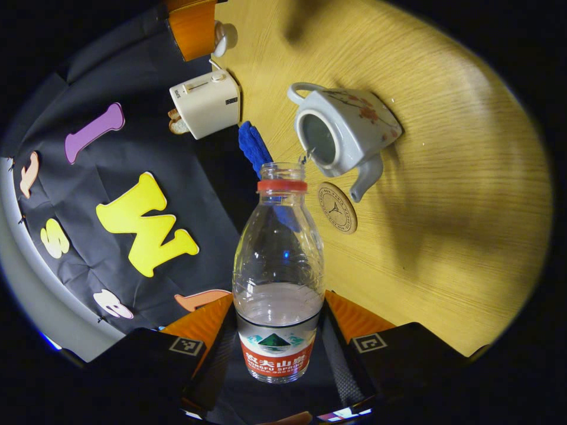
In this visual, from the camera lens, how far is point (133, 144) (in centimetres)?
42.7

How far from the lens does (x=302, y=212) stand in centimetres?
10.8

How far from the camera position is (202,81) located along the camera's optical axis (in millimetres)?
368

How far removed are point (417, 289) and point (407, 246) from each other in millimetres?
112

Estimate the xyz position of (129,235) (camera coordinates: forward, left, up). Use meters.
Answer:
(0.507, 0.564, -0.093)

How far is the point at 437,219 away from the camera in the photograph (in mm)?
156

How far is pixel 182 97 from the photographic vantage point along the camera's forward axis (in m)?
0.365

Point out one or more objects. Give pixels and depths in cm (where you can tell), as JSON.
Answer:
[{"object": "bottle", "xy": [278, 271], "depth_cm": 9.7}, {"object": "teapot", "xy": [344, 133]}]

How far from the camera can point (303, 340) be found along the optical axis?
0.318ft

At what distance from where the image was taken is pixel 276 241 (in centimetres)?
10.0

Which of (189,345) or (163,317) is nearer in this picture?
(189,345)

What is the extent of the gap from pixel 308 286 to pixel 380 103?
187 mm

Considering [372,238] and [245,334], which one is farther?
[372,238]

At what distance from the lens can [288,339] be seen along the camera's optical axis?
92mm

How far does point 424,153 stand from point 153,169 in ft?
2.173

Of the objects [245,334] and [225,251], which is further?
[225,251]

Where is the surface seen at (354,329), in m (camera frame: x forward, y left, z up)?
(0.080, -0.041, -0.075)

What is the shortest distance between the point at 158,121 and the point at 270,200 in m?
0.622
